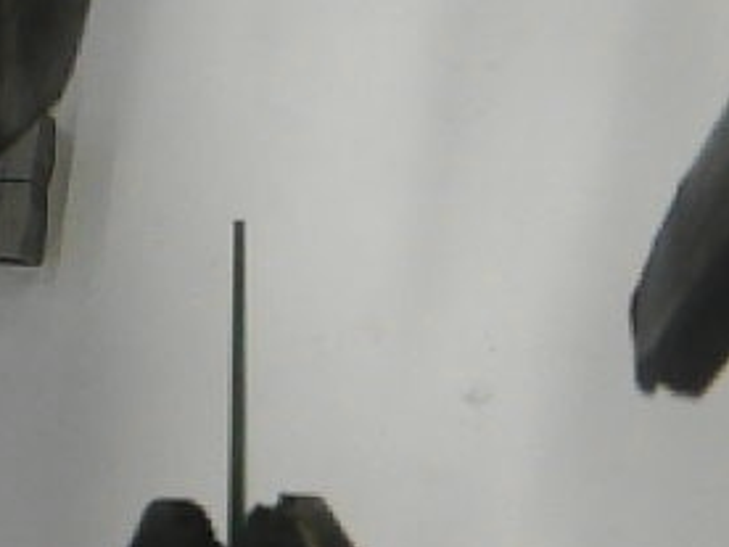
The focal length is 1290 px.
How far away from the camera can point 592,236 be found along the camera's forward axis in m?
0.299

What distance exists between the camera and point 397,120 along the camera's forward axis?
1.019 feet

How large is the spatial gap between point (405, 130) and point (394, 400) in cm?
6.4

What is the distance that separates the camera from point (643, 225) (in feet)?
0.980

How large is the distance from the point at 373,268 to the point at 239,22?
72 mm

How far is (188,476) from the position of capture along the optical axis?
29.6 centimetres

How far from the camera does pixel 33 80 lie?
0.129 meters

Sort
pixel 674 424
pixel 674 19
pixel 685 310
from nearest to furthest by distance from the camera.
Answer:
1. pixel 685 310
2. pixel 674 424
3. pixel 674 19

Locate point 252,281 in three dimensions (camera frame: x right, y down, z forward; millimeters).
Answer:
(-27, 2, 305)

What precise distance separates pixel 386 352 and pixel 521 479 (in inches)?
1.61

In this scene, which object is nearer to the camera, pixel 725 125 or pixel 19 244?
pixel 725 125

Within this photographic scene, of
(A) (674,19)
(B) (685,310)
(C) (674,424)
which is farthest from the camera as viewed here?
(A) (674,19)

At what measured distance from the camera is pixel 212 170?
313 millimetres

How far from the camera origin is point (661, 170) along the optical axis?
30.1cm

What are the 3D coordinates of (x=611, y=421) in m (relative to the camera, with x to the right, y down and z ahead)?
(0.053, 0.032, 0.289)

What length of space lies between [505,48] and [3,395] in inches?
5.72

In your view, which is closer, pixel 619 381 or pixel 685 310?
pixel 685 310

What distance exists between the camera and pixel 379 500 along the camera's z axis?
29.1cm

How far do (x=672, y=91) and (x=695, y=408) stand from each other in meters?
0.072

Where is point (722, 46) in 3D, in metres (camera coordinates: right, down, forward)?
(0.080, -0.051, 0.306)

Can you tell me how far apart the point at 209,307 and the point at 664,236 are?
0.175 m

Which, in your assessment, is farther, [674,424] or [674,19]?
[674,19]

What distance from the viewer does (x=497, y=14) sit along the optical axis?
0.314m
